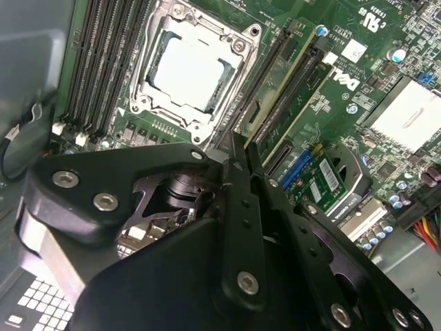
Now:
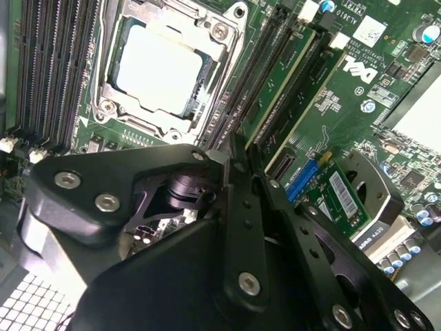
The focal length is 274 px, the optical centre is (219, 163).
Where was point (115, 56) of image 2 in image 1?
[153, 60]
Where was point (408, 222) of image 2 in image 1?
[383, 205]
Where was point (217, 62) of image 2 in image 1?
[235, 69]
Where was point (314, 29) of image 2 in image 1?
[311, 48]
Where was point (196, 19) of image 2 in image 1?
[220, 35]
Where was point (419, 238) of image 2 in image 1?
[392, 221]
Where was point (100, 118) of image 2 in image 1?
[135, 110]
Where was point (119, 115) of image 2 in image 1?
[152, 108]
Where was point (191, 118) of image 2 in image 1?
[211, 113]
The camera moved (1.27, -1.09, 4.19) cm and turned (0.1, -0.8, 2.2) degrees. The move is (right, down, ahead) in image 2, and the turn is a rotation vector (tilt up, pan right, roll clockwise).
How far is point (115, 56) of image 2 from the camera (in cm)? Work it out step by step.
In image 1: (153, 60)
Lens distortion: small
Corrected for the turn = (153, 60) rotated by (-0.1, 0.8, -2.2) degrees = (153, 63)
Disparity in x = 153 − 115 = 38 px
Pixels from centre = 153 − 219 = -66 px
Depth = (focal length × move right − pixels from centre × move ahead) ÷ disparity = (274 × 1.27 − (-66) × 4.19) ÷ 38 = (347.98 − (-276.54)) ÷ 38 = 624.52 ÷ 38 = 16.4 cm
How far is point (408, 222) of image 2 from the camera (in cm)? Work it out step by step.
In image 1: (383, 205)
Lens distortion: small
Corrected for the turn = (383, 205) rotated by (-0.1, 0.8, -2.2) degrees = (390, 199)
Disparity in y = 199 − 222 = -23 px
Pixels from centre = 199 − 163 = 36 px
Depth = (focal length × move down − pixels from centre × move ahead) ÷ disparity = (274 × (-1.09) − 36 × 4.19) ÷ (-23) = (-298.66 − 150.84) ÷ (-23) = -449.5 ÷ (-23) = 19.5 cm
